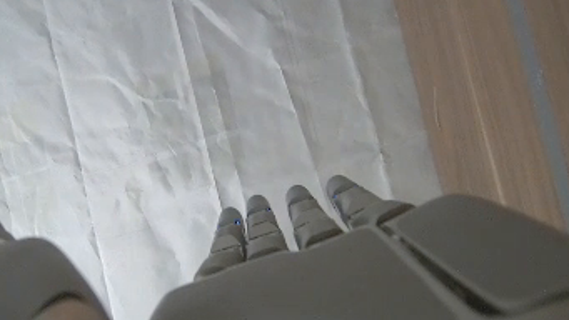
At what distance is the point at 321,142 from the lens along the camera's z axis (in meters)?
0.58

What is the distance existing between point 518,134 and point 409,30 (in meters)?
0.23

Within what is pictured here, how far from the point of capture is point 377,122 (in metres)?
0.58

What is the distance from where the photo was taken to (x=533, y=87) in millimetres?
320

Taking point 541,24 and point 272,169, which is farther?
point 272,169

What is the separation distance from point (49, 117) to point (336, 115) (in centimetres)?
49.8

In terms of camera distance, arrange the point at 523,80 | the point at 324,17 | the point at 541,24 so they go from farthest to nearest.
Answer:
1. the point at 324,17
2. the point at 523,80
3. the point at 541,24

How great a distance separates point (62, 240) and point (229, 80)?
0.40 meters

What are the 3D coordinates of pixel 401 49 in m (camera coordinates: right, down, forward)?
(0.157, -0.146, 0.582)

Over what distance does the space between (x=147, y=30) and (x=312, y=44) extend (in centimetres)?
27.1

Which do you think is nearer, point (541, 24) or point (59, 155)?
point (541, 24)

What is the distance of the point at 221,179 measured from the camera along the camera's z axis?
1.926 feet

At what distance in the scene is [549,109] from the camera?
310 mm

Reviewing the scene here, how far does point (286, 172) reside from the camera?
584 millimetres

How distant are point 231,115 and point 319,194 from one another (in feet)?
0.57

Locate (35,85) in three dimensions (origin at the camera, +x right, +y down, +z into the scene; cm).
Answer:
(-45.7, -12.7, 60.2)

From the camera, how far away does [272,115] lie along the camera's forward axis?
0.58 metres

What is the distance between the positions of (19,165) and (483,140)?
70.6cm

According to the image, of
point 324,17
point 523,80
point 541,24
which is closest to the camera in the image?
point 541,24

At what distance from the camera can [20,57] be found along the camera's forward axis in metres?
0.60

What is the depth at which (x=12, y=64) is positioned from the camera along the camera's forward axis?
1.979ft

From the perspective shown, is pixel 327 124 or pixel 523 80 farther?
pixel 327 124

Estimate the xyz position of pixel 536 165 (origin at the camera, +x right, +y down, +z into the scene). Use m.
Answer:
(0.189, 0.004, 0.344)
